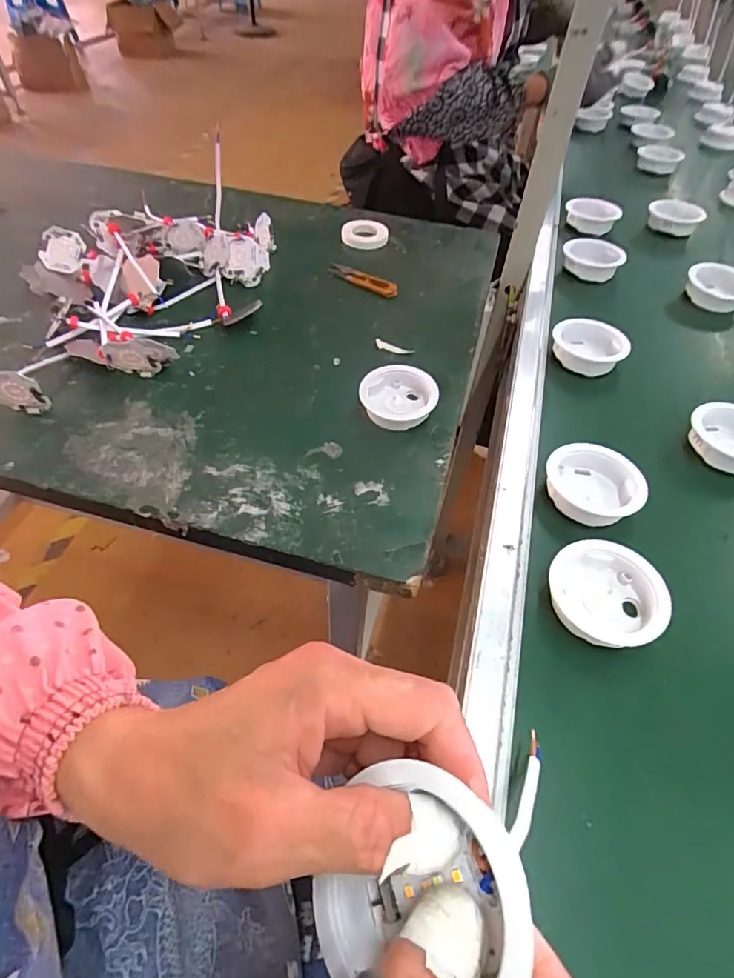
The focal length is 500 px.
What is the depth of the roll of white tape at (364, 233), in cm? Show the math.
Endpoints: (340, 235), (389, 235)
True span: about 6.8 cm
Span in pixels = 389 - 340 = 49 px
Distance from the camera = focal length * true span / span in pixels = 500 * 6.8 / 49 = 69.4 cm
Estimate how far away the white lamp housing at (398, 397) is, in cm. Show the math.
Endpoints: (358, 397), (439, 397)
True span: about 7.8 cm
Span in pixels = 439 - 358 = 81 px
Distance from the camera = focal length * true span / span in pixels = 500 * 7.8 / 81 = 48.1 cm
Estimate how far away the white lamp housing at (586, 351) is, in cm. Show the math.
Endpoints: (551, 347), (631, 347)
True span: about 8.1 cm
Span in pixels = 631 - 551 = 80 px
Distance from the camera = focal length * true span / span in pixels = 500 * 8.1 / 80 = 50.6 cm
